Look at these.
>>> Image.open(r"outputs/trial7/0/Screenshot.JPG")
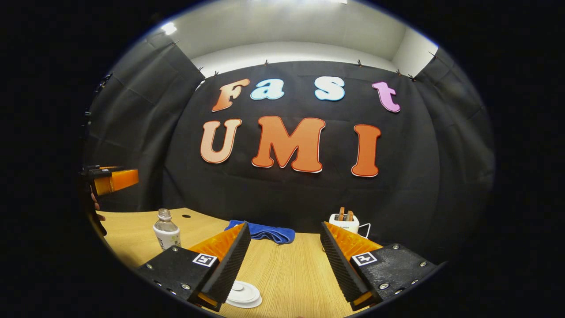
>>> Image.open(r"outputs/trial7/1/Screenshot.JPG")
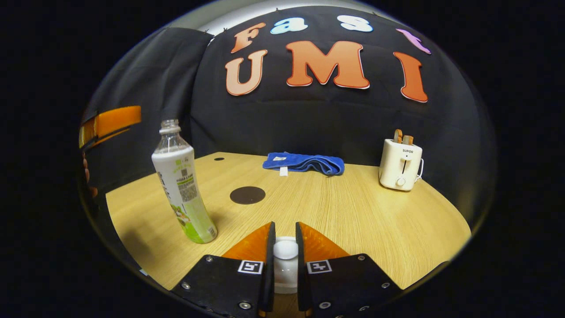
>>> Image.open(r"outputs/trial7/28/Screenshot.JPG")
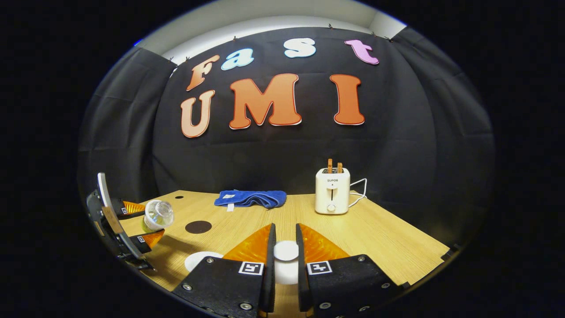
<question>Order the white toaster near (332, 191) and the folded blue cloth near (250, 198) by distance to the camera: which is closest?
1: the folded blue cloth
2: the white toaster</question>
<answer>2</answer>
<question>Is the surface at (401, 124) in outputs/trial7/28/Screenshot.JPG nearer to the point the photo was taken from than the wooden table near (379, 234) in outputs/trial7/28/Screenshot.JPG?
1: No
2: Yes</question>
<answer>1</answer>
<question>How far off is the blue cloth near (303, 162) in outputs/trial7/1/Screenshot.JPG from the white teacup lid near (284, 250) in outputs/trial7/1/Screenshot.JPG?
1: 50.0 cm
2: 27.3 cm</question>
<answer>1</answer>
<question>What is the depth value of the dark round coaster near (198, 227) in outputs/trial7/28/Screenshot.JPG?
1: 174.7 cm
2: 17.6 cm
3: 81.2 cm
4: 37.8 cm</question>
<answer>4</answer>
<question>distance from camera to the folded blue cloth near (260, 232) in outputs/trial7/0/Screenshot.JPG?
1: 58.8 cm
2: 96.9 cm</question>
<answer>1</answer>
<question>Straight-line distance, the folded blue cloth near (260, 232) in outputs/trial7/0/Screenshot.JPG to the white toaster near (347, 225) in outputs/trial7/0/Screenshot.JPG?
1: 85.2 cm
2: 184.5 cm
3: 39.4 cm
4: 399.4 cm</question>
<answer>3</answer>
